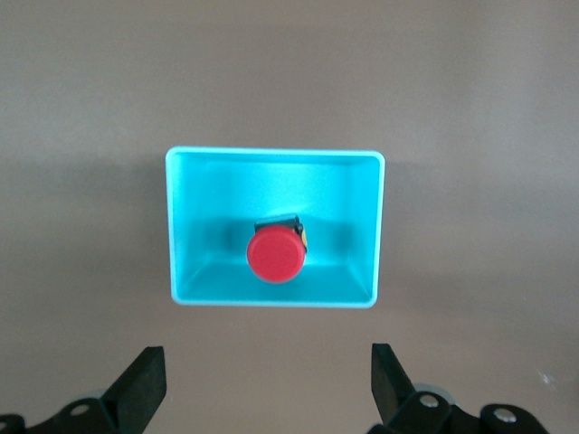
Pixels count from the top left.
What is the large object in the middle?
A bright blue rectangular bin
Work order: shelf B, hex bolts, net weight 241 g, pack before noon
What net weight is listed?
The net weight listed is 241 g.
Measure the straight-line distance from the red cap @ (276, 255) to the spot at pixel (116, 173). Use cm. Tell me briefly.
The Euclidean distance from the red cap @ (276, 255) to the spot at pixel (116, 173) measures 16.8 cm.
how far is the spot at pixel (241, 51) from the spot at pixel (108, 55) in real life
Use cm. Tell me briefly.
Straight-line distance, the spot at pixel (108, 55) to the spot at pixel (241, 51): 10.8 cm.
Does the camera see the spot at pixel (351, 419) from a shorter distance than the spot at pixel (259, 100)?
no
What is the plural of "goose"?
The plural of "goose" is "geese".
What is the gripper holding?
Nothing
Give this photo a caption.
A round red object sits beside a dark item in a bright blue bin, with two black gripper fingers below.
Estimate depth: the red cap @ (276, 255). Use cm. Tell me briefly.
The camera is separated from the red cap @ (276, 255) by 23.0 cm.
